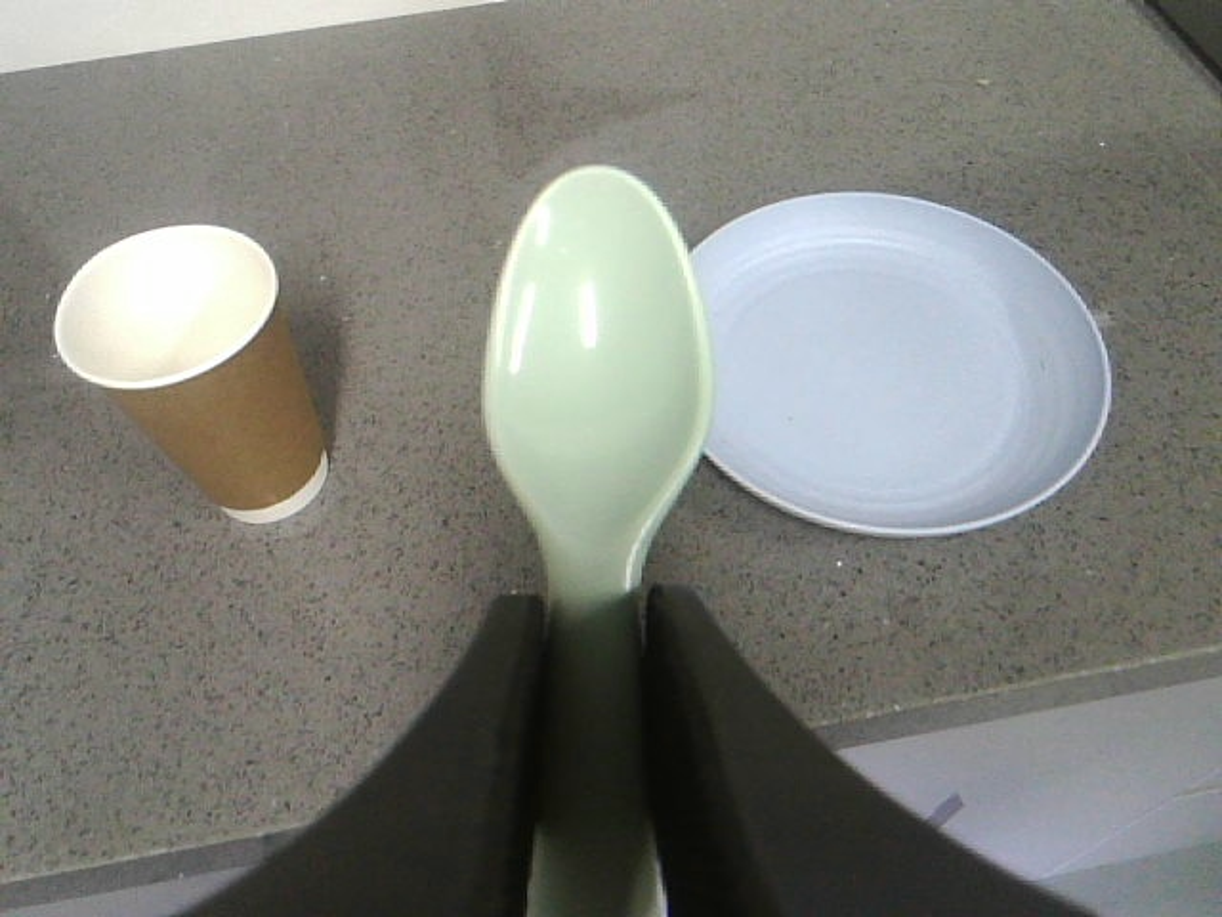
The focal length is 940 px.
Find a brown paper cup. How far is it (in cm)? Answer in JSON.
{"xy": [191, 373], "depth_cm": 36.1}
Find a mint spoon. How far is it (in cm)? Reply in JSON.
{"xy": [596, 373], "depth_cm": 13.2}
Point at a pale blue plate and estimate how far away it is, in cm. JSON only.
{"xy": [902, 365], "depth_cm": 49.5}
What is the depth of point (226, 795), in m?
0.40
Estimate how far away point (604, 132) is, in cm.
63.4
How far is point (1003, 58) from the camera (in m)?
0.66
